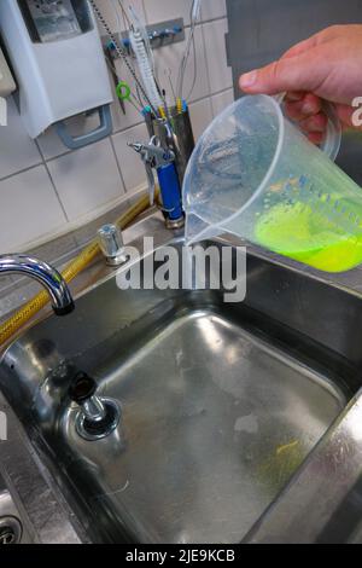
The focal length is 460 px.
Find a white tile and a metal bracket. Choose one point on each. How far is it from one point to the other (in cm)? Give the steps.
White tile: at (87, 179), depth ≈ 104.7 cm
Metal bracket: at (155, 35), depth ≈ 103.3 cm
Difference in the image plane ≈ 35.7 cm
Depth difference = 104.7 - 103.3 = 1.4 cm
Distance = √(difference in the image plane² + depth difference²) = √(35.7² + 1.4²) = 35.7 cm
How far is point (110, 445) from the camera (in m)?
0.847
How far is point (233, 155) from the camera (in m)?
0.761
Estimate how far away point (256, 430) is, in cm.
83.2
